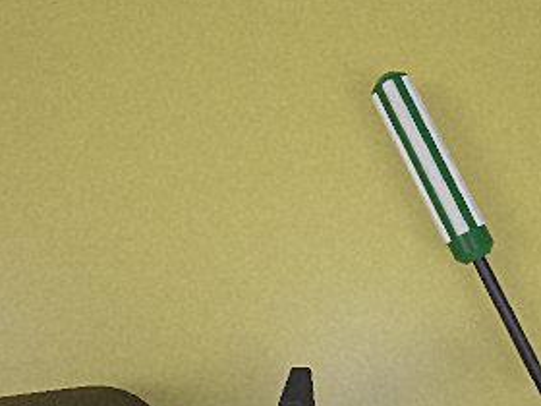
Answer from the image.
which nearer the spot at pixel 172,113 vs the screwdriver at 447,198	The screwdriver at 447,198.
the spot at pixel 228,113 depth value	0.20 meters.
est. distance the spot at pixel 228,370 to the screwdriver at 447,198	0.10 meters.
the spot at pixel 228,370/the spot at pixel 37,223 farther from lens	The spot at pixel 37,223.
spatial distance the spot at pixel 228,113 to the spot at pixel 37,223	0.08 meters.
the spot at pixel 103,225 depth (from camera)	0.19 meters.
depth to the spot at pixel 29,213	0.20 meters.
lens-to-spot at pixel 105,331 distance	0.18 meters.
